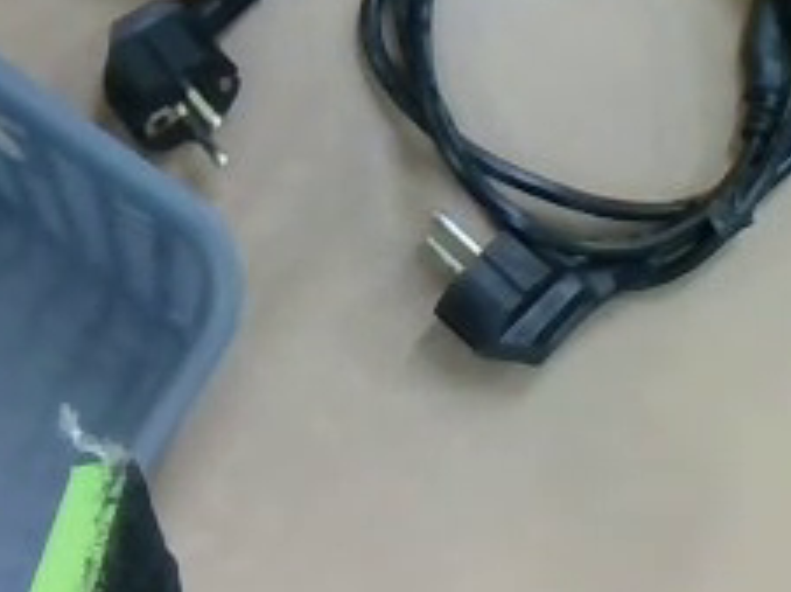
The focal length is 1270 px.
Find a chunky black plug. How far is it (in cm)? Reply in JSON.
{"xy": [166, 78], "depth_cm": 35.6}
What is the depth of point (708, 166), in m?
0.422
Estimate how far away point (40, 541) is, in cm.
34.0
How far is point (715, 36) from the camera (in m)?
0.435
